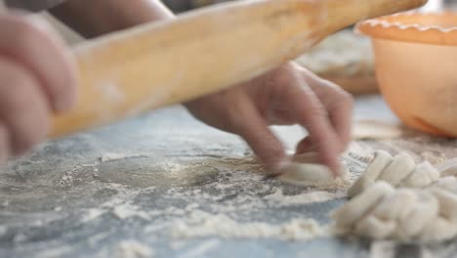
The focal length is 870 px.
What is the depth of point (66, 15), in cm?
77.9
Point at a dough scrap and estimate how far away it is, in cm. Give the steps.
Pixel: (308, 171)
Endpoints: (282, 169), (345, 174)
Size in pixels = √((345 − 282)² + (174 − 169)²) = 63 px
Physical size ≈ 5.0 cm
Depth = focal length × physical size ÷ size in pixels = 870 × 5.0 ÷ 63 = 69.0 cm
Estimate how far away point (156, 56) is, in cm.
58.6
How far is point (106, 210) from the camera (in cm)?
64.2
